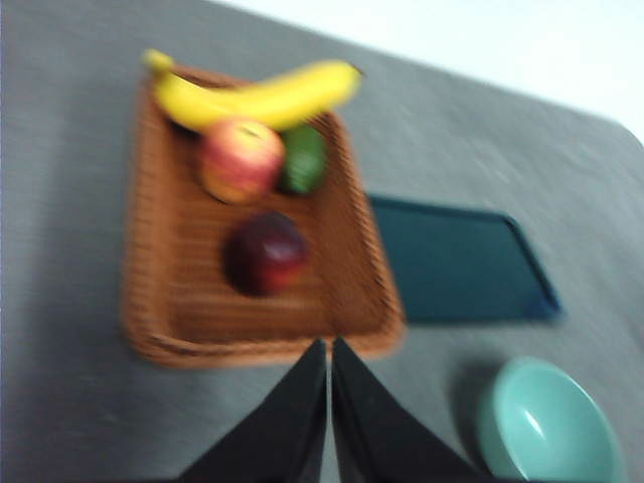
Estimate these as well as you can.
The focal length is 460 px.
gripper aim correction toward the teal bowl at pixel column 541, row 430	right: 19.3 cm, then down: 23.7 cm
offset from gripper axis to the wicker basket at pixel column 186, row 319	left: 10.6 cm, then down: 10.0 cm
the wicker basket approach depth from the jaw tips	19.1 cm
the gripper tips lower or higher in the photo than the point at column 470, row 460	higher
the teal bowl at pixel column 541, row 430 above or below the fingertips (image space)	below
